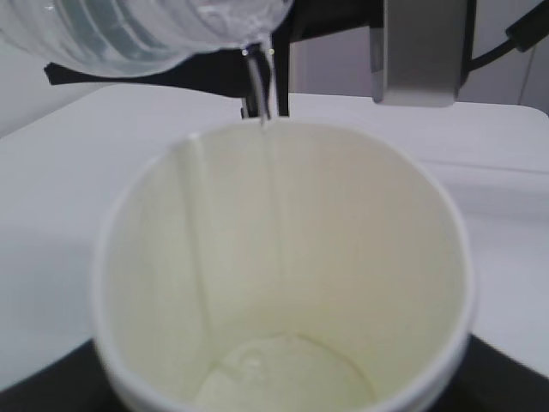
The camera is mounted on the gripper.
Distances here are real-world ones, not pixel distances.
What distance separates the spot at [87, 98] from the spot at [537, 278]?

563 mm

What distance separates the spot at [463, 195] from the spot at [80, 202]?

310 mm

What distance separates the spot at [540, 287] from the spot at [527, 165]?

166 mm

Compute the depth difference, the spot at [479, 192] minus the spot at [540, 287].

92 mm

